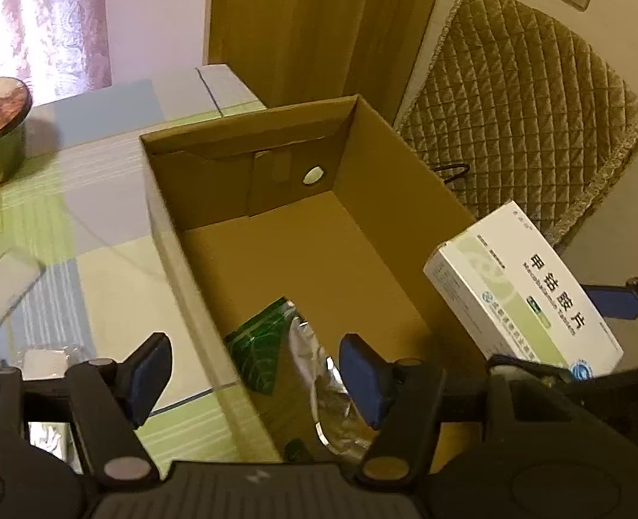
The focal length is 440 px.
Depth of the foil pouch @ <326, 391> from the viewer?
Approximately 28.7 cm.
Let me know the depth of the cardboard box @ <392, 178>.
Around 39.9 cm.
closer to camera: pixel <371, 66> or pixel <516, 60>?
Going with pixel <516, 60>.
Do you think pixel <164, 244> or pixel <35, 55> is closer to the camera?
Going with pixel <164, 244>.
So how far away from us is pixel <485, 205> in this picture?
It's 79.2 cm away.
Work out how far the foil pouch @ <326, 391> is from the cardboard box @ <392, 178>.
That's roughly 20.6 cm.
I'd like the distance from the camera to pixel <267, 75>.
Roughly 70.7 cm.
